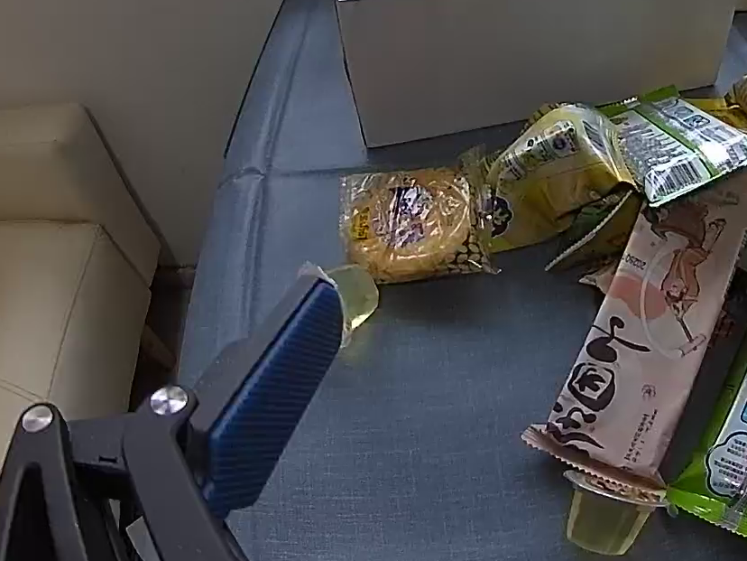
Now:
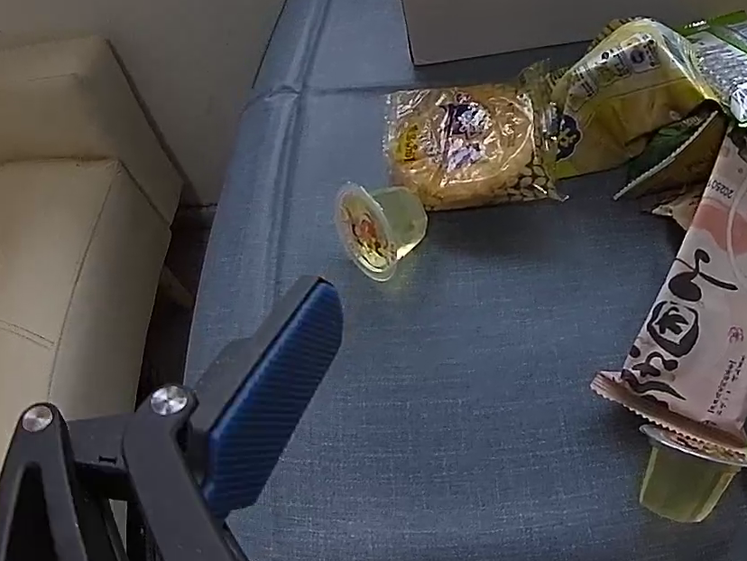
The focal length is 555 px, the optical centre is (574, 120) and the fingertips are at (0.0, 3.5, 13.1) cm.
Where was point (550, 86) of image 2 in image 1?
[486, 168]
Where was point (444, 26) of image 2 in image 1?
[392, 112]
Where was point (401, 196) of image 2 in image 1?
[354, 273]
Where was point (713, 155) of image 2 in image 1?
[629, 231]
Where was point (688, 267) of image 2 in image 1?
[604, 333]
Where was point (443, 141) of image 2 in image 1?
[391, 221]
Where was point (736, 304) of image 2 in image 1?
[648, 365]
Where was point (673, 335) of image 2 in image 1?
[592, 392]
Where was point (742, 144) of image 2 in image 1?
[654, 220]
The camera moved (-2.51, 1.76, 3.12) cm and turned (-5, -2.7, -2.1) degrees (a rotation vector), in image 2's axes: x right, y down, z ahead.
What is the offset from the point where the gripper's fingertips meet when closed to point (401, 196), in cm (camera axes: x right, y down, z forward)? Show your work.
In image 1: (354, 273)
Lens distortion: too large to triangulate
Estimated depth: about 25.7 cm
Right of the camera: about -8.4 cm
Down from the camera: about 3.7 cm
Offset = (right, down, depth) - fingertips = (-8.4, 3.7, 25.7) - (0.0, 3.5, 13.1) = (-8.4, 0.2, 12.6) cm
Between the fingers? no
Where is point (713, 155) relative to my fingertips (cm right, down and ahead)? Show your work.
In image 1: (629, 231)
Lens distortion: small
Without the rotation = (629, 231) rotated by (5, 2.7, 2.1) degrees = (651, 184)
Disparity in x = 651 - 713 = -62 px
Pixels from centre = 651 - 574 = 77 px
Depth = (focal length * move right - pixels from centre * move ahead) / disparity = (555 * (-2.51) - 77 * 3.12) / (-62) = (-1393.05 - 240.24) / (-62) = -1633.29 / (-62) = 26.3 cm
Right of the camera = (x - centre x) * depth / focal length = (713 - 574) * 26.3 / 555 = 6.6 cm
Down from the camera = (y - centre y) * depth / focal length = (155 - 120) * 26.3 / 555 = 1.7 cm
Offset = (right, down, depth) - fingertips = (6.6, 1.7, 26.3) - (0.0, 3.5, 13.1) = (6.6, -1.8, 13.2) cm
Between the fingers? no
